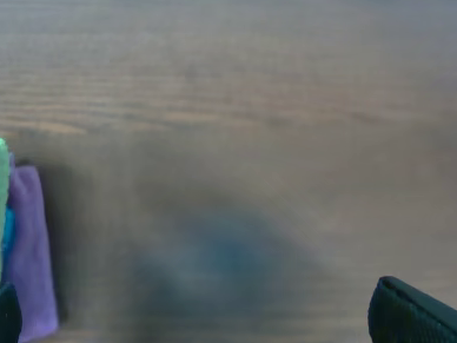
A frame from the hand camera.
Prompt: How far off is the purple cloth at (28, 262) from the hand's fingertips (centimetres)?
Response: Close to 17.0 cm.

